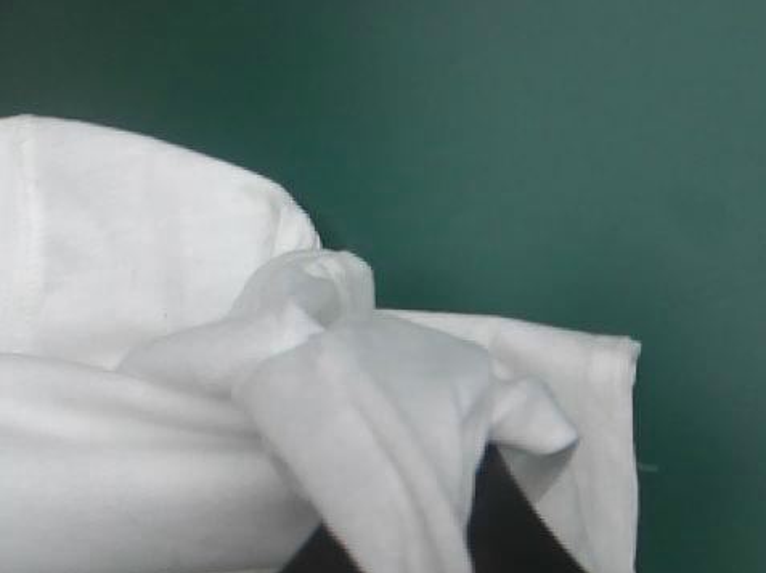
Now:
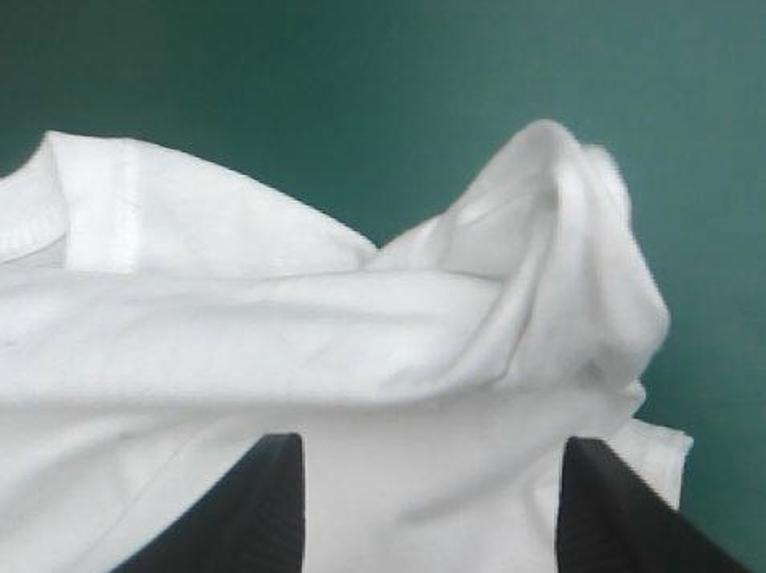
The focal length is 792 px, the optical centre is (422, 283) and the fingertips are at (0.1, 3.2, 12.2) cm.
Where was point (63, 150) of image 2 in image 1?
out of view
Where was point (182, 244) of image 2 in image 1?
[90, 215]
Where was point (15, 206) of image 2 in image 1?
out of view
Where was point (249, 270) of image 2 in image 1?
[159, 234]
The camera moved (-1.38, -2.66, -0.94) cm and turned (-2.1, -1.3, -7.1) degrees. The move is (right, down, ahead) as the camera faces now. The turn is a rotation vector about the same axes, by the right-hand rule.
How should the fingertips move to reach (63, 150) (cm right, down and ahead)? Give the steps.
In image 1: out of view, so can't triangulate
Estimated depth ≈ 24.3 cm
Right of the camera = (x − centre x) × depth ÷ focal length = (63 − 422) × 24.3 ÷ 792 = -11.0 cm
Down from the camera = (y − centre y) × depth ÷ focal length = (150 − 283) × 24.3 ÷ 792 = -4.1 cm
From the fingertips = (right, down, depth) − fingertips = (-11.0, -4.1, 24.3) − (0.1, 3.2, 12.2) = (-11.1, -7.3, 12.1) cm
Would the fingertips close on that exact spot? no
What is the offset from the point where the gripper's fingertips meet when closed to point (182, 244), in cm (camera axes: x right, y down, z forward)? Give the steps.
In image 1: (90, 215)
Lens distortion: small
With the camera's turn undone = (90, 215) rotated by (2.1, 1.3, 7.1) degrees = (122, 147)
Parallax in y = 147 − 244 = -97 px
Pixels from centre = 147 − 283 = -136 px
Depth = (focal length × move down − pixels from centre × move ahead) ÷ parallax = (792 × (-2.66) − (-136) × (-0.94)) ÷ (-97) = (-2106.72 − 127.84) ÷ (-97) = -2234.56 ÷ (-97) = 23.0 cm
Right of the camera = (x − centre x) × depth ÷ focal length = (182 − 422) × 23.0 ÷ 792 = -7.0 cm
Down from the camera = (y − centre y) × depth ÷ focal length = (244 − 283) × 23.0 ÷ 792 = -1.1 cm
From the fingertips = (right, down, depth) − fingertips = (-7.0, -1.1, 23.0) − (0.1, 3.2, 12.2) = (-7.1, -4.3, 10.8) cm
Would the fingertips close on that exact spot? no
